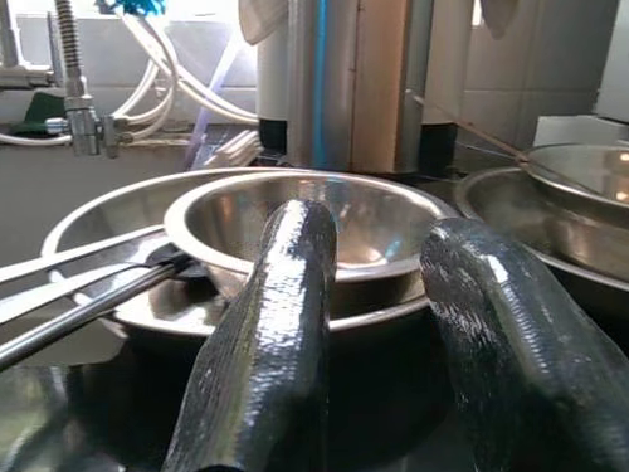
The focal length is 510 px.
Operator: Estimate the distance between the camera and the point at (310,228).
1) 15.0 centimeters
2) 6.0 centimeters
3) 9.5 centimeters
Robot: 3
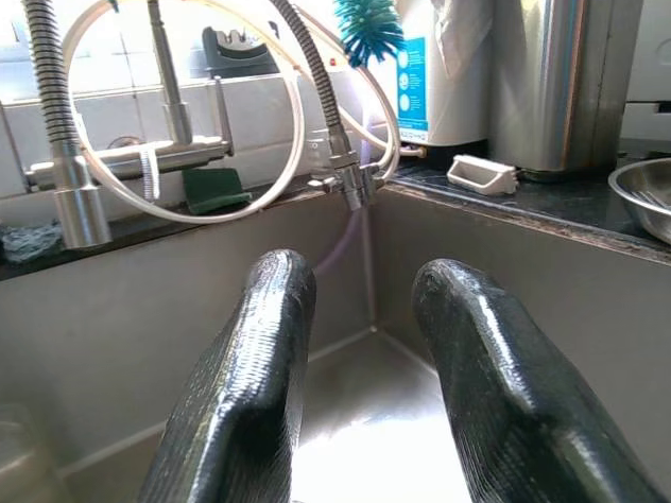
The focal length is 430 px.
Operator: Estimate the distance between the camera and the point at (105,415).
1) 30.9 centimeters
2) 45.3 centimeters
Robot: 2
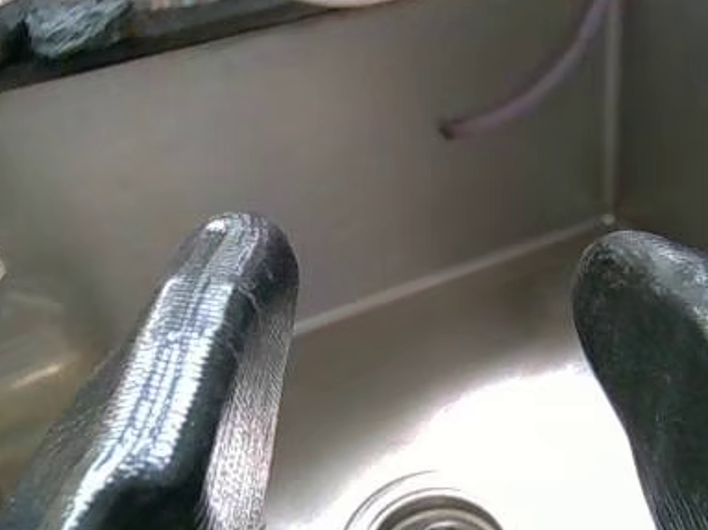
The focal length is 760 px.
Operator: Estimate the distance between the camera and the point at (211,63).
1) 43.2 centimeters
2) 78.5 centimeters
3) 142.8 centimeters
4) 23.7 centimeters
Robot: 1
